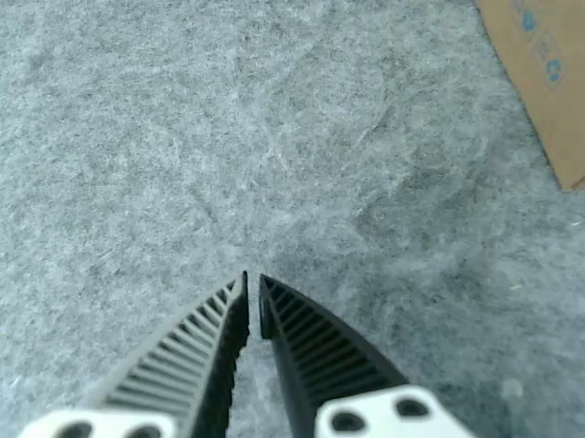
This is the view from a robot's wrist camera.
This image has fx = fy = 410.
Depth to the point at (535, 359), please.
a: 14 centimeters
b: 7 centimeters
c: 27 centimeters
a
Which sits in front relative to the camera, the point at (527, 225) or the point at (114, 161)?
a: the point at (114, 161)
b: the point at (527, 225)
b
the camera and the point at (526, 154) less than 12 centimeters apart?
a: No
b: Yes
a
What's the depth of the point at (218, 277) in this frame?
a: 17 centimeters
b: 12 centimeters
a
